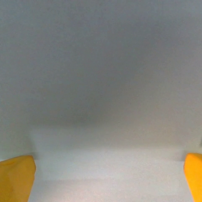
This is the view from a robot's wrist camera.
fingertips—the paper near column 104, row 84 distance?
I estimate 4.5 cm.
